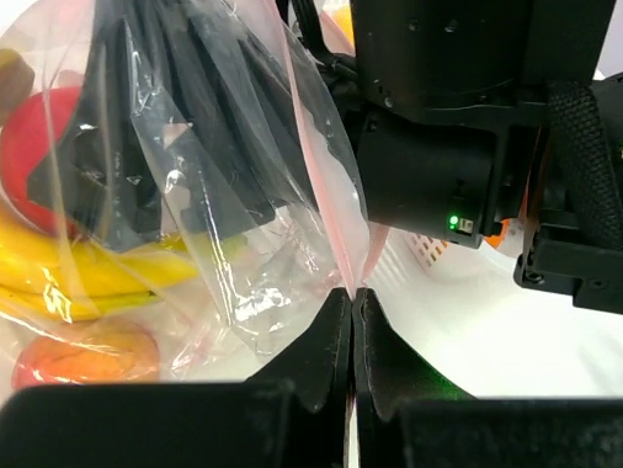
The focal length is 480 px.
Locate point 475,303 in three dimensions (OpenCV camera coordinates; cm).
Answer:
(13.6, 5.8, 38.9)

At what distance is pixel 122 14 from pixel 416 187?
4.38 inches

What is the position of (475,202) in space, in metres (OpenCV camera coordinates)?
(0.055, -0.011, 0.158)

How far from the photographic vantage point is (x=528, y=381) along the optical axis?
366mm

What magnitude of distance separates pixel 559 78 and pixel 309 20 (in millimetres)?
91

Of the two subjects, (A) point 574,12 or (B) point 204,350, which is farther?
(B) point 204,350

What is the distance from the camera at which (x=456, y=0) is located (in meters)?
0.113

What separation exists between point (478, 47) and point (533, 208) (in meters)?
0.057

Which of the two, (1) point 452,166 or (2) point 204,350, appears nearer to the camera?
(1) point 452,166

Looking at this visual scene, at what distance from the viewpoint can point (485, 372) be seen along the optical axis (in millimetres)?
360

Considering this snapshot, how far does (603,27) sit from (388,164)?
0.075 m

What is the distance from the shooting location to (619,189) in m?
0.136

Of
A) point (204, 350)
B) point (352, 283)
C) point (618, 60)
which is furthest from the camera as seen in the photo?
point (618, 60)

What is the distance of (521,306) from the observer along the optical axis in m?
0.401

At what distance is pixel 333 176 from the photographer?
0.167 meters

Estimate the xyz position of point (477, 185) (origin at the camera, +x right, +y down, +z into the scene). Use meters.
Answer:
(0.055, -0.016, 0.155)

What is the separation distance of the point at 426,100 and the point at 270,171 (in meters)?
0.067

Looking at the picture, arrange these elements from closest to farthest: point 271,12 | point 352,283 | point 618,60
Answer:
point 352,283 < point 271,12 < point 618,60

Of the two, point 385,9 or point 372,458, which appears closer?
point 372,458

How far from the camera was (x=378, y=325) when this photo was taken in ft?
0.362

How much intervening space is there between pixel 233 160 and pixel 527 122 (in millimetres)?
102

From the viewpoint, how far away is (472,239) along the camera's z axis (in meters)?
0.166

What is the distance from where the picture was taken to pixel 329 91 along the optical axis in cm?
16.8
